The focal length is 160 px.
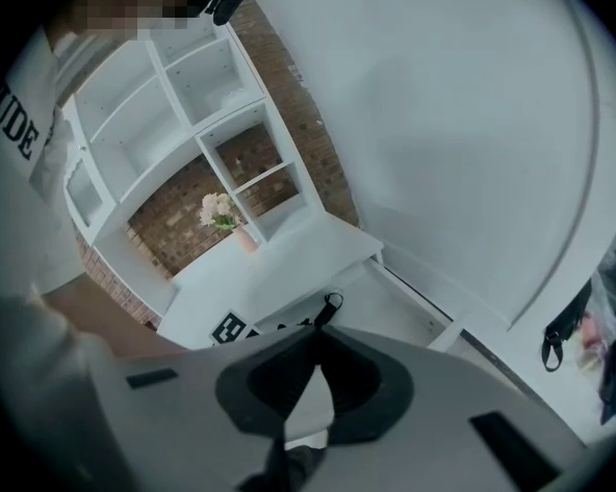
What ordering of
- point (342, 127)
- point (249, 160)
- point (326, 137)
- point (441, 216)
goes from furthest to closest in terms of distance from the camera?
point (326, 137) → point (249, 160) → point (342, 127) → point (441, 216)

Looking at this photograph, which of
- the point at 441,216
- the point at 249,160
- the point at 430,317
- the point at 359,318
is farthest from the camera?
the point at 249,160

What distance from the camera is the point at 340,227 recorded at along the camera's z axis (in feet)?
1.707

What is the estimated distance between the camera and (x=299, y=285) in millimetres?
391

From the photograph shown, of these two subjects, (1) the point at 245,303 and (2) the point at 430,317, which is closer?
(2) the point at 430,317

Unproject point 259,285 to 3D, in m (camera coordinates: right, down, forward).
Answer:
(-0.150, 0.122, 0.471)

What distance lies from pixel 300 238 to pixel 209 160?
1.413 feet

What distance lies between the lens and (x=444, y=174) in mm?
376

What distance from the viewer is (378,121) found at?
484mm

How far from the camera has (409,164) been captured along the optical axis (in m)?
0.488

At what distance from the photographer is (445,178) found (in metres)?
0.381

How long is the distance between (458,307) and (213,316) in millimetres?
1077

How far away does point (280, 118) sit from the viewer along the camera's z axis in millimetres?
479

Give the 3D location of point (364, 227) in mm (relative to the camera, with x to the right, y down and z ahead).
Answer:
(422, -142, 1125)

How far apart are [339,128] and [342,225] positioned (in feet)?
1.891

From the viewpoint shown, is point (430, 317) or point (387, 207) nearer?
point (430, 317)

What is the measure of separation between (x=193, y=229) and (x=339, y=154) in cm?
96.7

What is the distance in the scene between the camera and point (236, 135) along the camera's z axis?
689 mm

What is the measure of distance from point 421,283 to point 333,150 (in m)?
0.975

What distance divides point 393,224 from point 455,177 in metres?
0.447

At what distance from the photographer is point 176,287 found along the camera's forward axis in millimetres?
810

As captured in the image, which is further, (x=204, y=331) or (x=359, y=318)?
(x=204, y=331)

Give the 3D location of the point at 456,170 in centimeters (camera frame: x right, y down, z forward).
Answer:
(43.7, -23.2, 33.1)
